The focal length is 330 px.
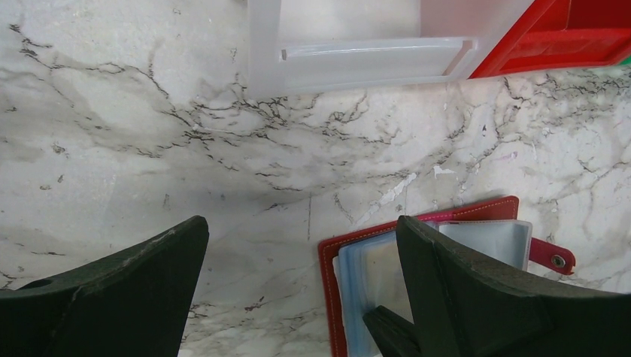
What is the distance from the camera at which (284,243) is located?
0.21 meters

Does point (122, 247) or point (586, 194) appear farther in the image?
point (586, 194)

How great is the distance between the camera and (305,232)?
208 millimetres

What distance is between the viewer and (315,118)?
19.1 centimetres

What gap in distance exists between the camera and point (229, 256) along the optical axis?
0.20m

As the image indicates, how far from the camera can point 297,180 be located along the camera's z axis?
198 mm

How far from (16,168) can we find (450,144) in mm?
246

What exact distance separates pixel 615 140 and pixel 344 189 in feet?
0.84

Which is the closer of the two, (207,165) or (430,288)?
(430,288)

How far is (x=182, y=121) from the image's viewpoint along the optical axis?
0.17 meters

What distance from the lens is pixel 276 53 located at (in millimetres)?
128

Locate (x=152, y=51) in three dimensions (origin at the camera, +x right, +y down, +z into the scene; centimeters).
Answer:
(-7.9, -6.2, 15.8)

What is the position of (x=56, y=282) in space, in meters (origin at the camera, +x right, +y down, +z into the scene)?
(-0.060, 0.024, 0.075)

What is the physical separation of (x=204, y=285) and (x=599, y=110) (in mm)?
331

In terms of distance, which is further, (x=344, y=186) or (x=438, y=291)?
(x=344, y=186)

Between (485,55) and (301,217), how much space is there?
13.5 cm

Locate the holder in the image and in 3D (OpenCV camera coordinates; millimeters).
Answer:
(374, 276), at (39, 66, 216)

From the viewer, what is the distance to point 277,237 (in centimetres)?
20.3
